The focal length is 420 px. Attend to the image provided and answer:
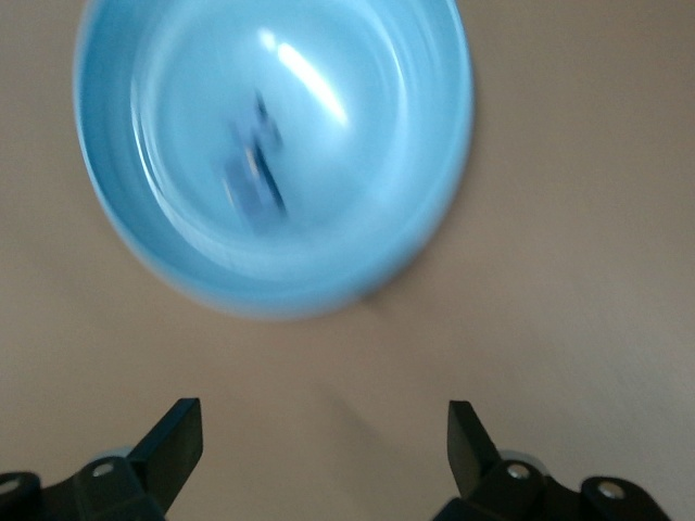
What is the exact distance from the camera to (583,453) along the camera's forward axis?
8.66 inches

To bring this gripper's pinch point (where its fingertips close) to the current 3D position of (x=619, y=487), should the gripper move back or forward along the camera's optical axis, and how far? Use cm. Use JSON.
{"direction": "back", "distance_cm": 7.0}

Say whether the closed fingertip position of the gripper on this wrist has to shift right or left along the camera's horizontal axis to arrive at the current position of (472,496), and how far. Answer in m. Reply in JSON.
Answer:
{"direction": "right", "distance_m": 0.037}

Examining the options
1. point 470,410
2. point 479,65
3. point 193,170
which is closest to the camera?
point 470,410

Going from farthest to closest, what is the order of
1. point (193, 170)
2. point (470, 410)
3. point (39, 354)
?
point (39, 354) → point (193, 170) → point (470, 410)

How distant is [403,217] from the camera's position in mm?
203

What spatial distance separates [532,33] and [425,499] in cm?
25.1

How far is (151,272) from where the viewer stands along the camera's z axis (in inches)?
9.82

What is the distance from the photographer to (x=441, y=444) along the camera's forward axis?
233mm

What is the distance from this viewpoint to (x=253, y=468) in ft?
0.843

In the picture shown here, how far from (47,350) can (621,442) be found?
1.129ft

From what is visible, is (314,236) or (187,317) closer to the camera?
(314,236)

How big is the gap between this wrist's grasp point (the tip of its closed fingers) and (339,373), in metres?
0.073

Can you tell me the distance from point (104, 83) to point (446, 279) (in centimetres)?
20.7

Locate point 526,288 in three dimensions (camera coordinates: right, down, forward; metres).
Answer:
(0.089, 0.012, 0.212)

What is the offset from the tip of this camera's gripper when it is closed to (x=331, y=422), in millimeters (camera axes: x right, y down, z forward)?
(-1, 29, 79)

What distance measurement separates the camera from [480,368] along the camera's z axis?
0.731 ft

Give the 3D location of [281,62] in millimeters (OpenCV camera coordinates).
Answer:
(-35, -103, 213)

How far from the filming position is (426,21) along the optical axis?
0.187 m

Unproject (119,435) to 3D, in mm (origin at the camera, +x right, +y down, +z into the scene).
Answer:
(-150, 111, 271)

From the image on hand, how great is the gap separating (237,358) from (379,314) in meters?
0.089

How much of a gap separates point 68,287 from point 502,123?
27.0 centimetres

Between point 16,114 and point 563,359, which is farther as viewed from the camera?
point 16,114

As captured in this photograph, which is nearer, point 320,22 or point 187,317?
point 320,22

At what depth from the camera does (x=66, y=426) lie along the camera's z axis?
0.911 ft

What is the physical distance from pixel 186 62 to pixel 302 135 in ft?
0.246

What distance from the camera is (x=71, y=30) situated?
237 mm
